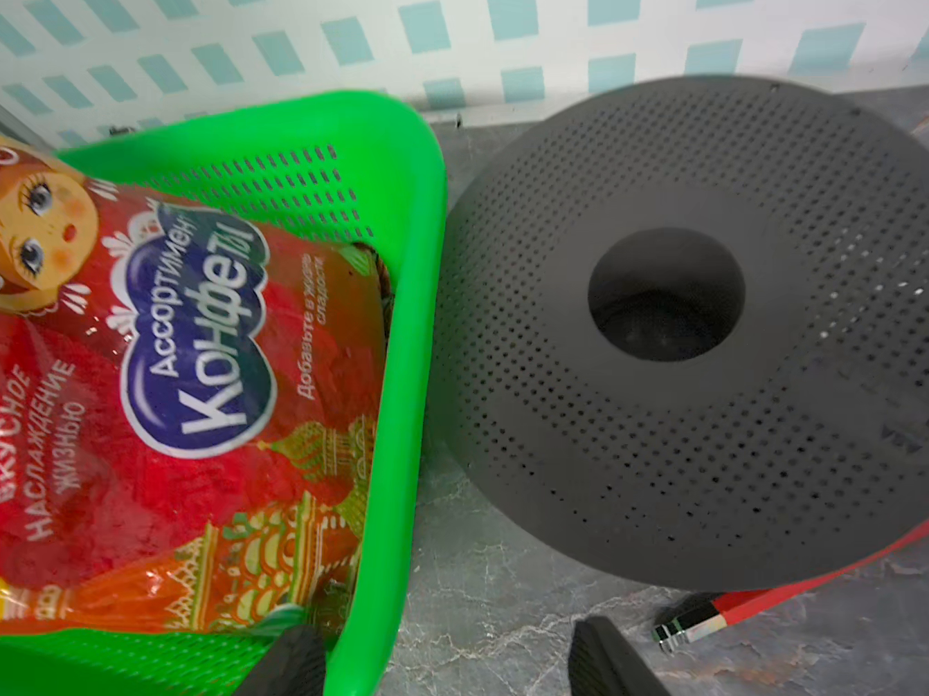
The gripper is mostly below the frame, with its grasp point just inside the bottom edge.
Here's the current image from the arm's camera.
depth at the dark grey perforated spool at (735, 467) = 0.15 m
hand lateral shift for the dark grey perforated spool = 0.09 m to the right
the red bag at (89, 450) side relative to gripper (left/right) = Left
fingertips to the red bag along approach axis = 0.09 m
